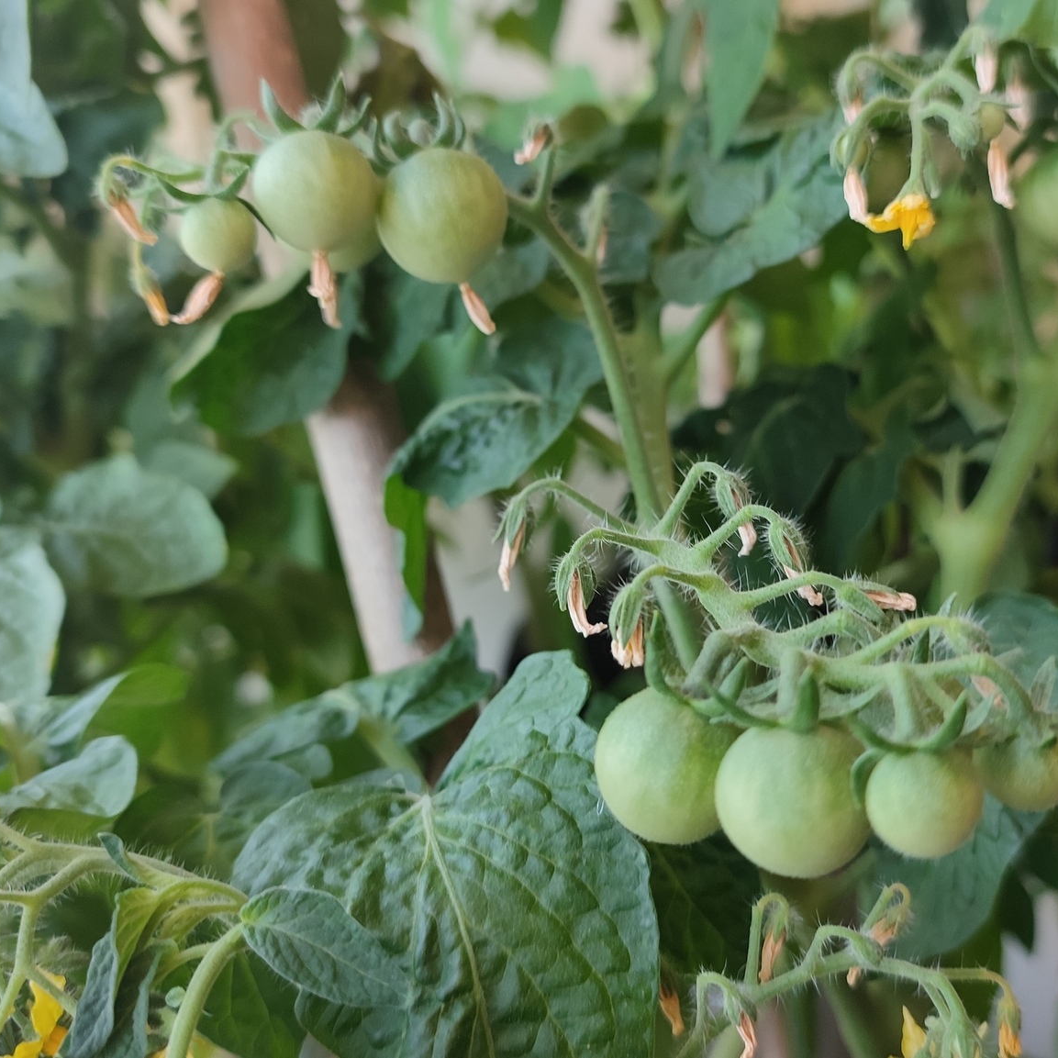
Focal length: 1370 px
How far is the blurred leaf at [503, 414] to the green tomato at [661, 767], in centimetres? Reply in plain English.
The actual distance between the blurred leaf at [503, 414] and the green tomato at [661, 767] is close to 12.2 cm.

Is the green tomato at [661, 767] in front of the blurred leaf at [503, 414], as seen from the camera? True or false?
true

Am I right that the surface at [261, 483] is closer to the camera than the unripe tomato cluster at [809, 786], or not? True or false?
false

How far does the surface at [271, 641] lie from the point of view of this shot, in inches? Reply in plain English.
From the viewpoint of this photo, the surface at [271, 641] is 15.9 in away.

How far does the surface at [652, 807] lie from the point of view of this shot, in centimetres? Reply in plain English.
The distance between the lens and the surface at [652, 807] is 17.9 cm.

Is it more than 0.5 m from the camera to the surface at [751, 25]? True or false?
false

